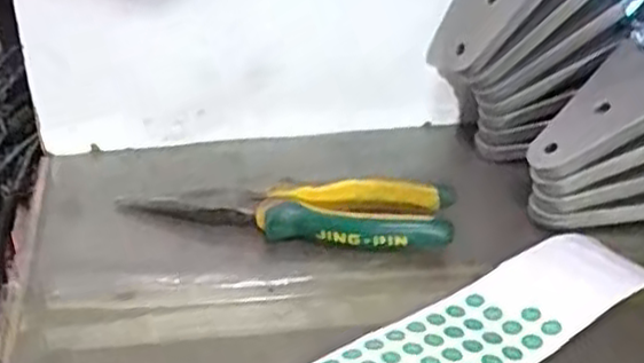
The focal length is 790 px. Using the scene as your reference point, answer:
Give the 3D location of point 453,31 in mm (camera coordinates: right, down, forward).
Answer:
(84, -97, 517)

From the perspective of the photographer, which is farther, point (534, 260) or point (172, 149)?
point (172, 149)

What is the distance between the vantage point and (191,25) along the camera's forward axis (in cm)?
50.5

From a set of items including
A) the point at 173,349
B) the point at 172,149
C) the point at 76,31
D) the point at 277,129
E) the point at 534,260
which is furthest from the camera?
the point at 277,129

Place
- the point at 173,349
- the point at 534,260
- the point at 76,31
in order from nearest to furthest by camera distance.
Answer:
the point at 173,349, the point at 534,260, the point at 76,31

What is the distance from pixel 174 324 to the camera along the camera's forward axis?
1.288 ft

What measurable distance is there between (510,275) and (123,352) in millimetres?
205

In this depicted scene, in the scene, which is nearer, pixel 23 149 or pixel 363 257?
pixel 363 257

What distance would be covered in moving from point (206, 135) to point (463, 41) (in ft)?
0.615

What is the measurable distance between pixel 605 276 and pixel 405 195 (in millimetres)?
116

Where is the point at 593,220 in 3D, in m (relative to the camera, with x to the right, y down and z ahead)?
(0.158, 0.023, 0.477)

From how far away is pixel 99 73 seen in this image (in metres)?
0.547

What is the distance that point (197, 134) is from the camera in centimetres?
55.1

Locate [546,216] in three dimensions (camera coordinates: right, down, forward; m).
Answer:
(0.131, 0.021, 0.475)

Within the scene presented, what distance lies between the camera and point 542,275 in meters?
0.429

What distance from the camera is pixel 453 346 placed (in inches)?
15.21

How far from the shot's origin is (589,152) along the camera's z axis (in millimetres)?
454

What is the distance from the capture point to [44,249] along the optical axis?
1.510ft

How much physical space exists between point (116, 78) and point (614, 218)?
34.2 cm

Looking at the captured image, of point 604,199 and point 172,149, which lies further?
point 172,149

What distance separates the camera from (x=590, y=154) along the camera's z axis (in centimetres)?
45.4

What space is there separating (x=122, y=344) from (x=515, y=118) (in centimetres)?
29.2

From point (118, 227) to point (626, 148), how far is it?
0.971ft
